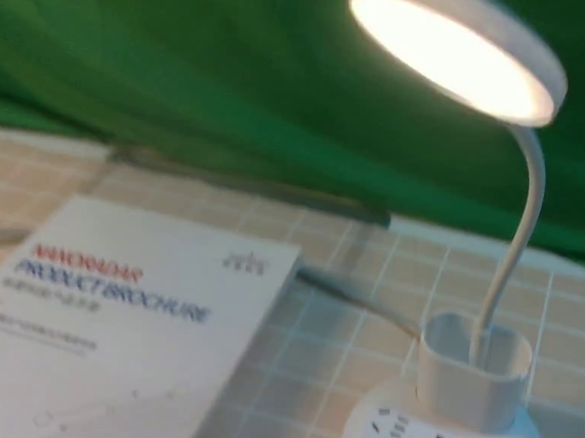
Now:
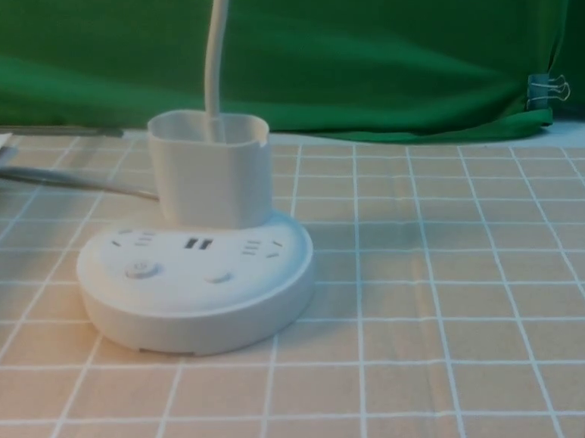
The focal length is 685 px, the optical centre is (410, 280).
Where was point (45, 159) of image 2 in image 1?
[322, 248]
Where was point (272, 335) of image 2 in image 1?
out of view
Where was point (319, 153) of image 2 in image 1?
[570, 290]
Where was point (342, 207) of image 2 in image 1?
[581, 385]
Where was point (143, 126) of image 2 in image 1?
[410, 217]
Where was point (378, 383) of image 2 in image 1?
out of view
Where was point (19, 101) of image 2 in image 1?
[308, 176]
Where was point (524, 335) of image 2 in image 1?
out of view
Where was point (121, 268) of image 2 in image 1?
out of view
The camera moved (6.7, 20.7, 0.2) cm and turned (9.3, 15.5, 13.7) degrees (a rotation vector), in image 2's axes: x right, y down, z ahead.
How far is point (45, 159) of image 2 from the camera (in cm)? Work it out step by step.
In image 1: (322, 248)
Lens distortion: small
Corrected for the turn = (322, 248) rotated by (-9.3, -15.5, -13.7) degrees = (130, 408)
Disparity in y = 408 - 159 = 249 px
Pixels from centre = 408 - 280 = 128 px
Depth = (focal length × move down - pixels from centre × move ahead) / disparity = (685 × 20.7 - 128 × 0.2) / 249 = (14179.5 - 25.6) / 249 = 14153.9 / 249 = 56.8 cm
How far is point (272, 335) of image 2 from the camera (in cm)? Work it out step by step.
In image 1: out of view, so can't triangulate
Depth ≈ 39.6 cm
